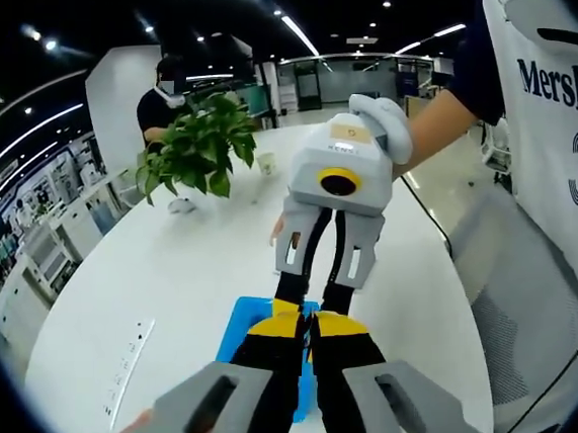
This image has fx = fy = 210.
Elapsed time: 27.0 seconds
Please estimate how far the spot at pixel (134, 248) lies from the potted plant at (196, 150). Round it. Around 40 centimeters, point to point.
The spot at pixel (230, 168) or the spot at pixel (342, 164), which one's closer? That's the spot at pixel (342, 164).
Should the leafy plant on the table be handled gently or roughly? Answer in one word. Gently
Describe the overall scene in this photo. A wrist or hand-held camera looks across a white table in a large indoor workspace with a dark ceiling and bright lights. A person on the right holds a white gripper device with a yellow ring over a blue container, while the camera's own gripper reaches in from the bottom. A leafy green plant sits on the table, and another person is in the background.
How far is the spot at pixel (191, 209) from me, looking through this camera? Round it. Somewhere near 69 centimeters.
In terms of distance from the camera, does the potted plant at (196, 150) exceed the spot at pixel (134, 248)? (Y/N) N
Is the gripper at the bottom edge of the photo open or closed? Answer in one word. Closed
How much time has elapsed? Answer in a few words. 27.0 seconds
